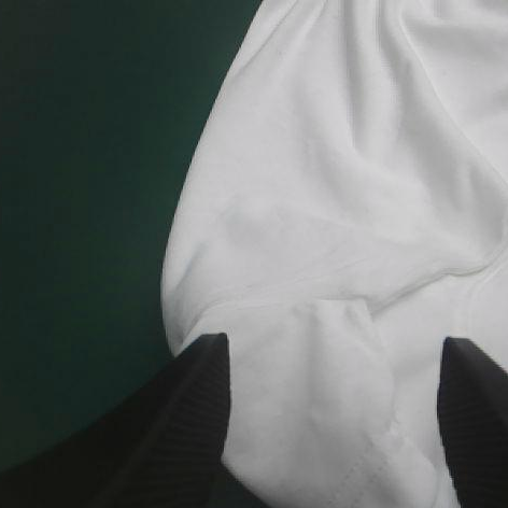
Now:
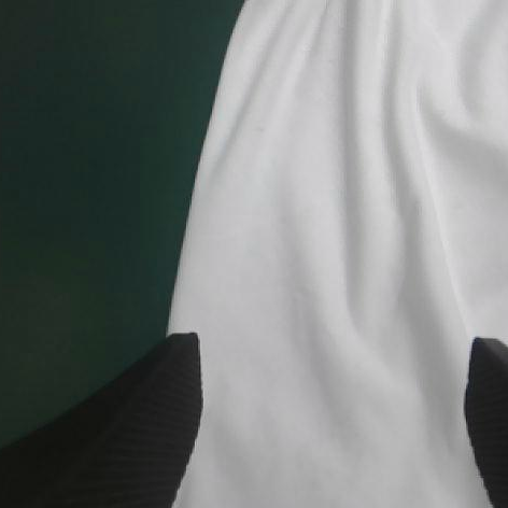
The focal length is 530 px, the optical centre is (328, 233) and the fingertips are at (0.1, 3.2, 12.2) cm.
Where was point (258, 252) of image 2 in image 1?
[275, 120]
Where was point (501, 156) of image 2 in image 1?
[471, 33]
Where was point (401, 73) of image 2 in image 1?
[389, 6]
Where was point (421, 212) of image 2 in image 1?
[413, 70]
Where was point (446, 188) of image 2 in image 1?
[431, 61]
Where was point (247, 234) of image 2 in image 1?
[265, 110]
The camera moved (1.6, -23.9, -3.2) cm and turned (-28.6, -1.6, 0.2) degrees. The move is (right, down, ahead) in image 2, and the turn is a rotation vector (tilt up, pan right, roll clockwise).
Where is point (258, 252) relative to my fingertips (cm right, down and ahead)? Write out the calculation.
In image 1: (275, 120)
Lens distortion: small
Corrected for the turn = (275, 120) rotated by (28.6, 1.6, -0.2) degrees = (276, -221)
Shift in y = -221 - 252 = -473 px
Pixels from centre = -221 - 233 = -454 px
Depth = (focal length * move down - pixels from centre * move ahead) / shift = (530 * (-23.9) - (-454) * (-3.2)) / (-473) = (-12667 - 1452.8) / (-473) = -14119.8 / (-473) = 29.9 cm
Right of the camera = (x - centre x) * depth / focal length = (258 - 328) * 29.9 / 530 = -3.9 cm
Down from the camera = (y - centre y) * depth / focal length = (252 - 233) * 29.9 / 530 = 1.1 cm
Offset = (right, down, depth) - fingertips = (-3.9, 1.1, 29.9) - (0.1, 3.2, 12.2) = (-4.0, -2.1, 17.7) cm
Is that point where the fingertips would close? no
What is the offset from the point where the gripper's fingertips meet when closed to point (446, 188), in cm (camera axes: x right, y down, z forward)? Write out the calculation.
In image 1: (431, 61)
Lens distortion: small
Corrected for the turn = (431, 61) rotated by (28.6, 1.6, -0.2) degrees = (488, -331)
Shift in y = -331 - 188 = -519 px
Pixels from centre = -331 - 233 = -564 px
Depth = (focal length * move down - pixels from centre * move ahead) / shift = (530 * (-23.9) - (-564) * (-3.2)) / (-519) = (-12667 - 1804.8) / (-519) = -14471.8 / (-519) = 27.9 cm
Right of the camera = (x - centre x) * depth / focal length = (446 - 328) * 27.9 / 530 = 6.2 cm
Down from the camera = (y - centre y) * depth / focal length = (188 - 233) * 27.9 / 530 = -2.4 cm
Offset = (right, down, depth) - fingertips = (6.2, -2.4, 27.9) - (0.1, 3.2, 12.2) = (6.1, -5.6, 15.7) cm
Is that point where the fingertips would close? no
